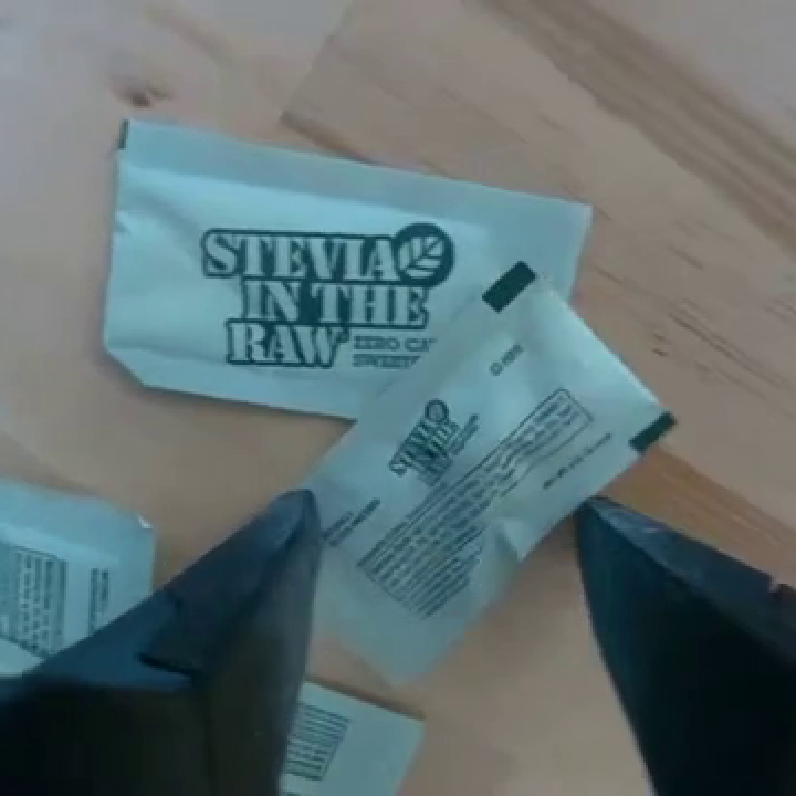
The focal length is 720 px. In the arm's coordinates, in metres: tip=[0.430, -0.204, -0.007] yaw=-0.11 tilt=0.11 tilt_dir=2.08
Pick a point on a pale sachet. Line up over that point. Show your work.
Pale sachet: pixel (299, 262)
Going straight down, the gripper lands at: (460, 521)
Offset right in the picture ≈ -0.022 m
Offset up in the picture ≈ 0.039 m
Picture right, in the arm's axes = (cos(yaw), sin(yaw)) = (cos(-0.11), sin(-0.11)) = (0.994, -0.110)
Picture up, in the arm's axes = (-sin(yaw), cos(yaw)) = (0.110, 0.994)
Move = offset right · picture right + offset up · picture up = -0.022 · (0.994, -0.110) + 0.039 · (0.110, 0.994) = (-0.018, 0.041) m
New position = tip + move = (0.430, -0.204) + (-0.018, 0.041) = (0.412, -0.163) m
Distance to move = √((-0.018)² + 0.041²) = 0.045 m
Already lined up (within 0.02 m)? 0.045 ≥ 0.02, so no
